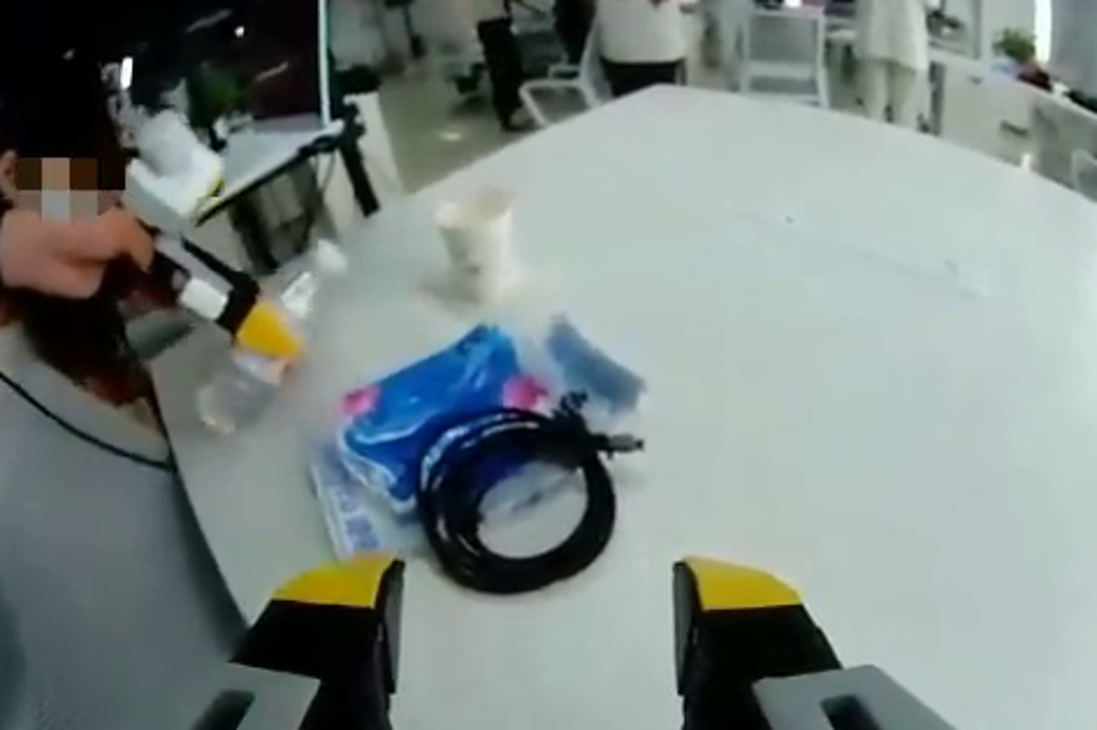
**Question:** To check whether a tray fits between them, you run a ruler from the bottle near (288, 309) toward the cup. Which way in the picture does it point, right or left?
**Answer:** right

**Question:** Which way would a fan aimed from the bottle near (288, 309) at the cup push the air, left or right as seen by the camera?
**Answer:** right

